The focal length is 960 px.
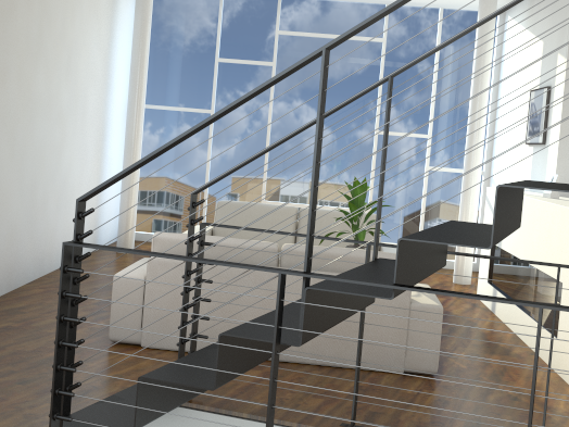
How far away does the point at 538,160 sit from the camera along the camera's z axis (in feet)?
23.4

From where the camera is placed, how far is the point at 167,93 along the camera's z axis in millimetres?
9089

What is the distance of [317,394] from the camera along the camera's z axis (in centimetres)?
413

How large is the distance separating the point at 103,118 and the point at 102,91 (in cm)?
25

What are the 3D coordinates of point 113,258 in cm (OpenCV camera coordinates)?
(-139, 36, 780)

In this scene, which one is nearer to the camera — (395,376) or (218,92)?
(395,376)

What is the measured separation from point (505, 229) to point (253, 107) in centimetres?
638

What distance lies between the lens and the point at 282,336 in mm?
2812

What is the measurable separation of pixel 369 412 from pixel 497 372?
120 centimetres

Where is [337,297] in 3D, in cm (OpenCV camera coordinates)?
(16, 26, 303)

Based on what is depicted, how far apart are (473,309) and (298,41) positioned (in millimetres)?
3382

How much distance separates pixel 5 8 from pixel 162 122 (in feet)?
12.5

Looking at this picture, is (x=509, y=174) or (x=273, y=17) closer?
(x=509, y=174)

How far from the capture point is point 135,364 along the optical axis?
4.36 metres

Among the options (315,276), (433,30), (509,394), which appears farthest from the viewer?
(433,30)

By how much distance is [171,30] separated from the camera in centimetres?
905

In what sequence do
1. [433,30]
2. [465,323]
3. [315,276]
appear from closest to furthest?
[315,276]
[465,323]
[433,30]

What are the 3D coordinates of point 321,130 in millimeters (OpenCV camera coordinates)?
(104, -231, 2693)

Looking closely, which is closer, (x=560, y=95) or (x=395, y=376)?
(x=395, y=376)

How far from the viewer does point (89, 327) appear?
506cm

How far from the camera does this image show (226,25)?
9022 millimetres

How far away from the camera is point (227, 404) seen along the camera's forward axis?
3.85 meters

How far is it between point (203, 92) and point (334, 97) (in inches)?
48.9
